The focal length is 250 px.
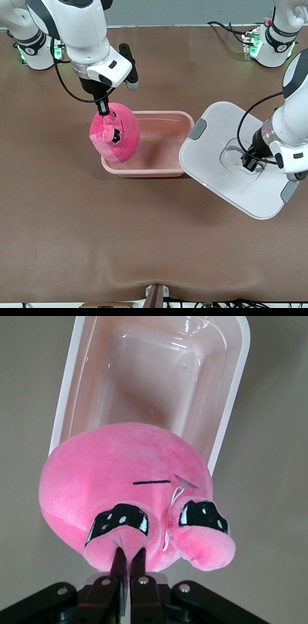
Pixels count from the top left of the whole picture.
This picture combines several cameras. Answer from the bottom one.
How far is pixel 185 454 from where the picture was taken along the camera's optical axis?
0.225m

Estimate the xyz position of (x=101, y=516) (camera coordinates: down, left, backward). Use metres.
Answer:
(0.031, 0.035, -0.167)

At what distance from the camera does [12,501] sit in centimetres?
48.3

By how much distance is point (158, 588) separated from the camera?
12.0 centimetres

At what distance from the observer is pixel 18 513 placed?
0.489m

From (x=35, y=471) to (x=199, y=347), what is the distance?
393mm

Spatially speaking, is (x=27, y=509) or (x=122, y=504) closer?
(x=122, y=504)

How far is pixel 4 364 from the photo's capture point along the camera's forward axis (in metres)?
0.439

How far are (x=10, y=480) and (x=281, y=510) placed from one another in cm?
56.9

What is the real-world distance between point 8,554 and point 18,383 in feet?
1.125

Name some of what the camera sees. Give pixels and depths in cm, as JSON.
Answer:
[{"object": "toy", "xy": [126, 476], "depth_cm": 20.7}]

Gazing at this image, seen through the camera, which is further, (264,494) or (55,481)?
(264,494)

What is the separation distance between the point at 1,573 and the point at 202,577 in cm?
43.3

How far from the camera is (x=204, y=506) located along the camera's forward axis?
0.591 feet

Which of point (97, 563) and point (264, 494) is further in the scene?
point (264, 494)

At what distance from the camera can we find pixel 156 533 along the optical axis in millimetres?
162

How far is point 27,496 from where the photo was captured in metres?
0.485

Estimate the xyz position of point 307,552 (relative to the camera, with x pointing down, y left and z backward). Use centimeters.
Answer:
(18.8, -35.3, -57.4)
